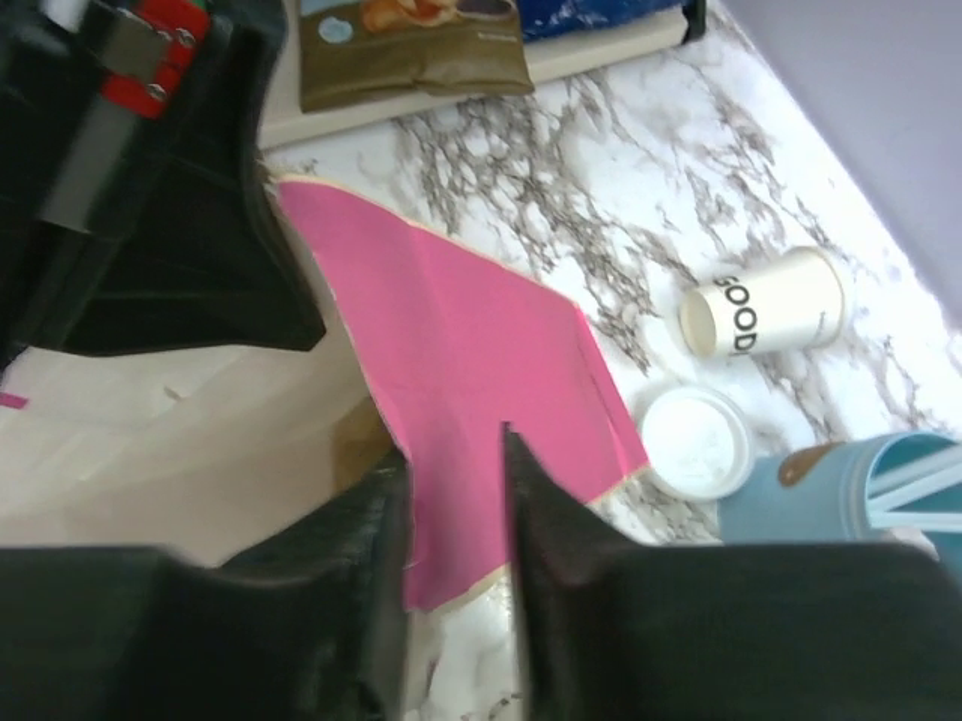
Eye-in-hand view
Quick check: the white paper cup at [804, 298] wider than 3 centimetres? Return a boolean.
true
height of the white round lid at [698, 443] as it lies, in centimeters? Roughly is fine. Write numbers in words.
three centimetres
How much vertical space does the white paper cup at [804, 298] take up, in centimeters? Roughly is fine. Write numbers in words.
nine centimetres
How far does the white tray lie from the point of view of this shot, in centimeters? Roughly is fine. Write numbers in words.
forty-eight centimetres
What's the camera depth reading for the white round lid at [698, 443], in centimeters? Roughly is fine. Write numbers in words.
forty-eight centimetres
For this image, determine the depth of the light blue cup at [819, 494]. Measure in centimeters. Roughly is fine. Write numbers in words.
thirty-eight centimetres
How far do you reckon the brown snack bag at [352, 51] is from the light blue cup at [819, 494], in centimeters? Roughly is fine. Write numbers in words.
forty-nine centimetres
